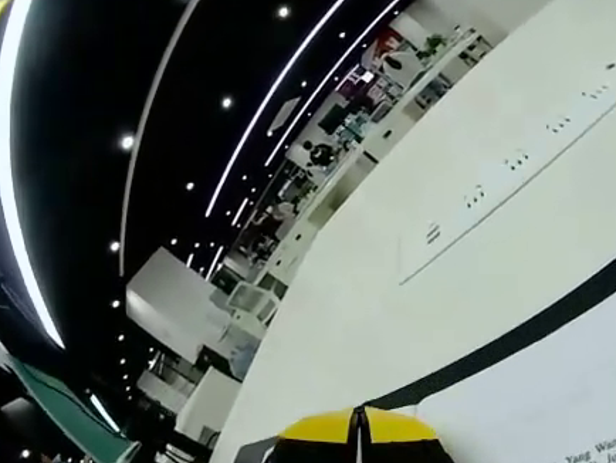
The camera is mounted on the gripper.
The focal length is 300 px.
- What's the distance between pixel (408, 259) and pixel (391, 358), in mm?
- Approx. 97 millimetres
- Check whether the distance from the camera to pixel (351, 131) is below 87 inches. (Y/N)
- N
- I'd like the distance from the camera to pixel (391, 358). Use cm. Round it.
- Approx. 16 centimetres
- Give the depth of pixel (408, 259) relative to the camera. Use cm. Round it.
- Approx. 23 centimetres
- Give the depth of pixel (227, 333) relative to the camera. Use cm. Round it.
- Approx. 380 centimetres
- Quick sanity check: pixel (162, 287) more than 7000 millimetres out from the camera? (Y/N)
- N
